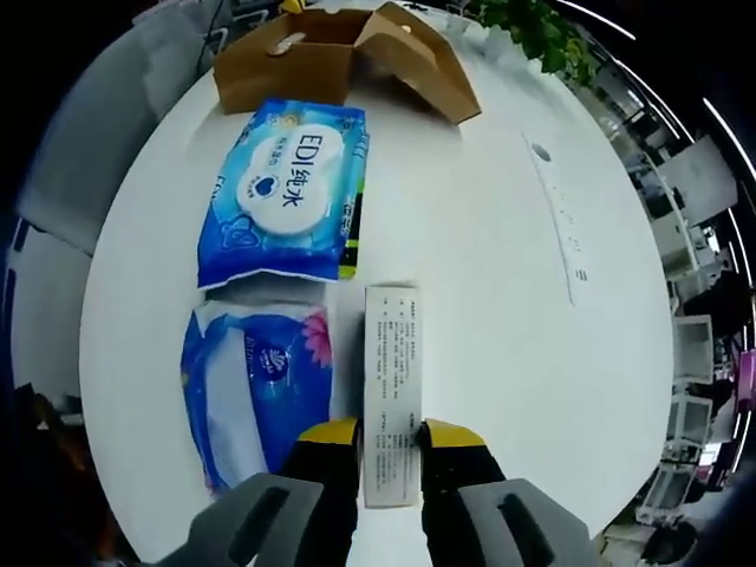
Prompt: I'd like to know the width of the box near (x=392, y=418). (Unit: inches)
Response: That'd be about 1.1 in.

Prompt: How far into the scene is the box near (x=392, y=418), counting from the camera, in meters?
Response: About 0.112 m from the camera.

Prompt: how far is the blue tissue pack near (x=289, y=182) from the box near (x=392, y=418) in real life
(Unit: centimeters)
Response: 16.2 cm

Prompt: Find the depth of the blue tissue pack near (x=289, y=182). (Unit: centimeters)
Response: That's 15.1 cm.

